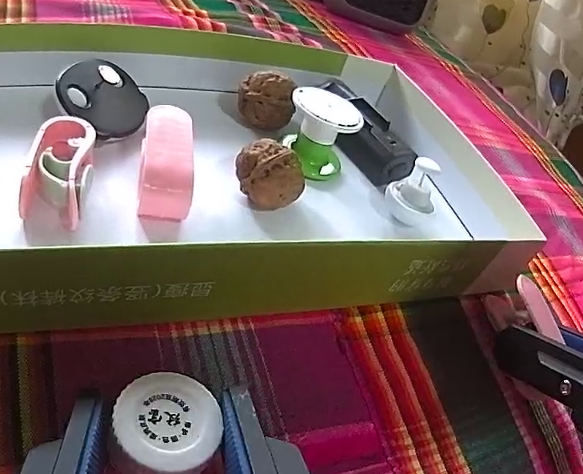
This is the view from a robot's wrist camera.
The depth of pixel 113,40 is 21cm.
Pixel 405,192 and pixel 439,455 differ in depth, and the closer of them is pixel 439,455.
The photo places pixel 157,319 at a depth of 14cm.
The straight-line distance between pixel 405,192 and pixel 518,23 is 68cm.
Relative to the camera, pixel 189,214 sits at a depth of 18cm.
The distance between the lens and pixel 518,23 is 71cm.
